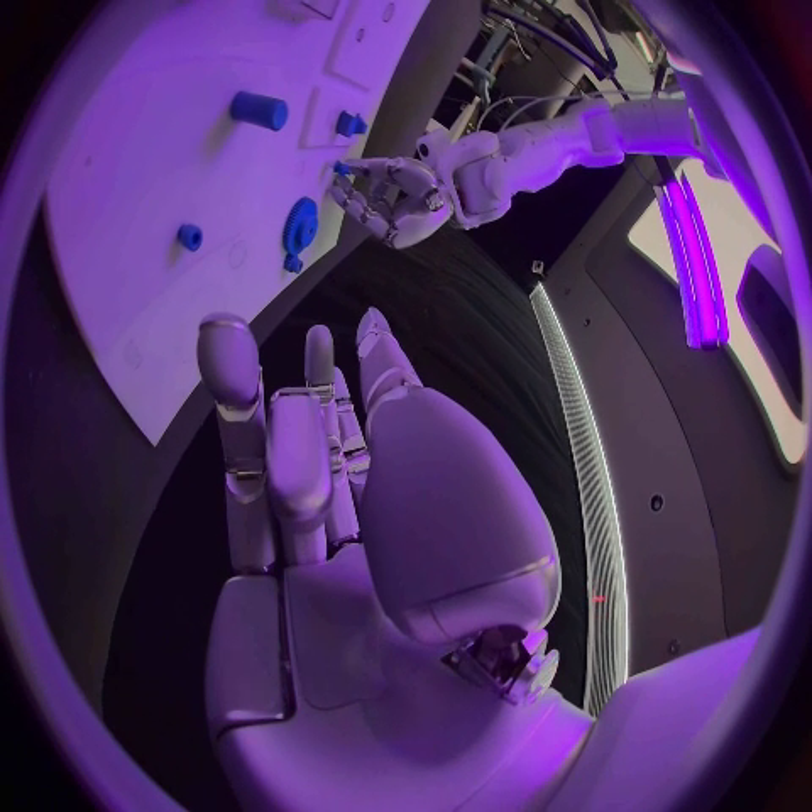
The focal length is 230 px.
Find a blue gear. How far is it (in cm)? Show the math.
Location: (301, 225)
Edge pixels: (291, 256), (310, 198)
Size in pixels = √((310 − 291)² + (256 − 198)²) = 61 px
Real size ≈ 6.2 cm
Distance = focal length × real size ÷ size in pixels = 230 × 6.2 ÷ 61 = 23.4 cm
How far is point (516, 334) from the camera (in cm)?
176.7
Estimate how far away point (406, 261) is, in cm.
133.8
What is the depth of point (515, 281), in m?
2.52
